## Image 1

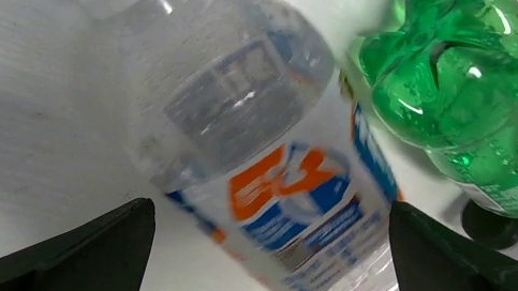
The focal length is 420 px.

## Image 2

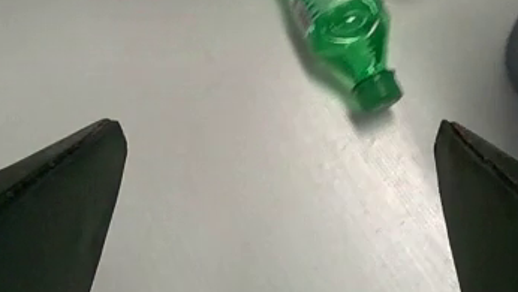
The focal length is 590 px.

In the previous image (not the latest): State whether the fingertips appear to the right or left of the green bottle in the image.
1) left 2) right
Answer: 1
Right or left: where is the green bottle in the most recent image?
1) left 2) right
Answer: 2
